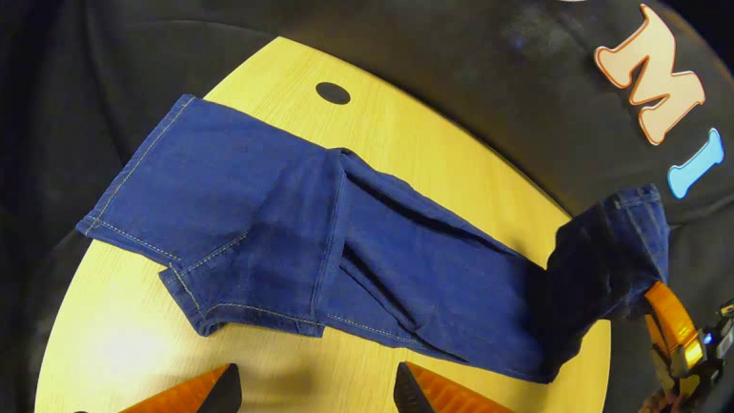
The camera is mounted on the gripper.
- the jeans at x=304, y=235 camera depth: 23.7cm.
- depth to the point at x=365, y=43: 45.0cm.
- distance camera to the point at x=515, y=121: 52.4cm.
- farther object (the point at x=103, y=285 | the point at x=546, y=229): The point at x=546, y=229.
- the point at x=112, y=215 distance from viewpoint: 17.9cm.
